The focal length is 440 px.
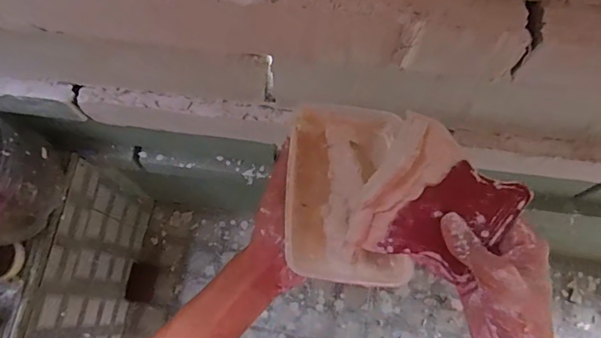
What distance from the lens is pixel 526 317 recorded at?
1.031 ft

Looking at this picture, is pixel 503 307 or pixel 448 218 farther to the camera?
pixel 448 218

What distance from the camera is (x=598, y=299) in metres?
1.35

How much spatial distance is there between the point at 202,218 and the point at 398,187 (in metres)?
1.18

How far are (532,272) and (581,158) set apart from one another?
44.5cm

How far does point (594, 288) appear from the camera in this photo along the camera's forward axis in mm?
1360

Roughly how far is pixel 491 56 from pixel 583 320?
1.22m

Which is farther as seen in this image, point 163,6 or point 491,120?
point 491,120

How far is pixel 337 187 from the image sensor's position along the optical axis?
43.1 cm

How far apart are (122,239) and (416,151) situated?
1089mm

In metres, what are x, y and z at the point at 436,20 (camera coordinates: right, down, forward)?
(0.131, -0.143, 0.430)

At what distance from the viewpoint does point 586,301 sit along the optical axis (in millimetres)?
1347

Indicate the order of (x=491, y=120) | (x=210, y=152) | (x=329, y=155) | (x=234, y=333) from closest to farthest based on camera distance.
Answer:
1. (x=234, y=333)
2. (x=329, y=155)
3. (x=491, y=120)
4. (x=210, y=152)

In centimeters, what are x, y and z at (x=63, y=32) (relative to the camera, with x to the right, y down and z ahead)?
(-28.1, -16.2, 51.7)

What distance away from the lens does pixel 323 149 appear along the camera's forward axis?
44.4 cm

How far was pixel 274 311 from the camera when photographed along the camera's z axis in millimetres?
1364

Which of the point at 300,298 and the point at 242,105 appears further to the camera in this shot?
the point at 300,298

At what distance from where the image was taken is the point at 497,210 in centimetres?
34.6

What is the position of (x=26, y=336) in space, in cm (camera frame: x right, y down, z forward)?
(-53.7, 32.8, 85.8)

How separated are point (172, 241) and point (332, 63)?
109.2 centimetres

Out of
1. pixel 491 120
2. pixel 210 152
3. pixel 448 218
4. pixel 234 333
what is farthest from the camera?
pixel 210 152

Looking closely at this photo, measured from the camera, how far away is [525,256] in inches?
13.22

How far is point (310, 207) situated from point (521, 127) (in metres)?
0.41
